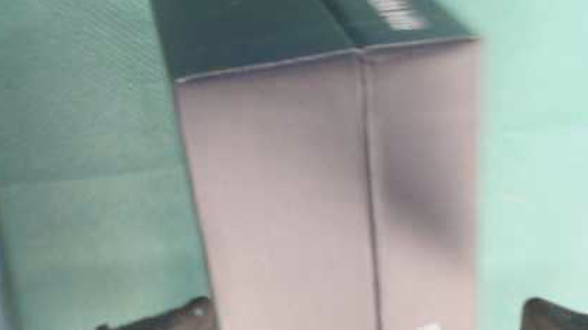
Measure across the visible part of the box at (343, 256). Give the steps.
Actual size ≈ 5.1 cm
Edge pixels: (213, 284), (474, 230)
Apparent size = √((474 - 213)² + (284 - 230)²) = 267 px
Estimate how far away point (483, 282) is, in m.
0.311
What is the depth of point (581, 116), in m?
0.286
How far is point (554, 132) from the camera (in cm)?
28.6
